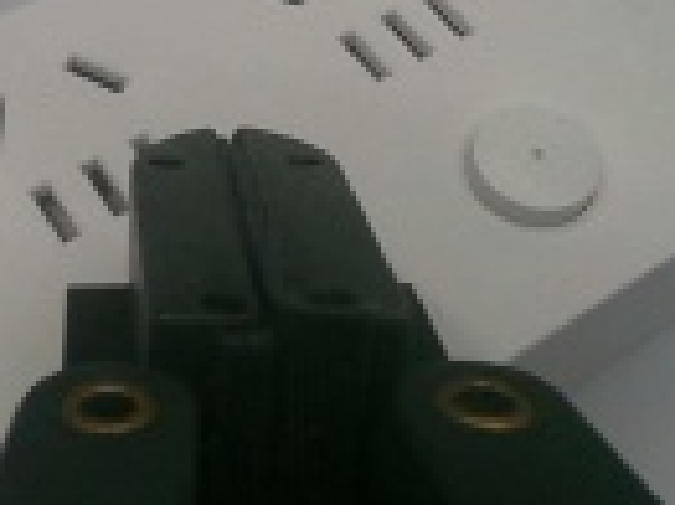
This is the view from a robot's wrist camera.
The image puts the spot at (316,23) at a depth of 136 mm.
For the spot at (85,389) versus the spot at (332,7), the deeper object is the spot at (332,7).
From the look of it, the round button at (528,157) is 129 mm from the camera.
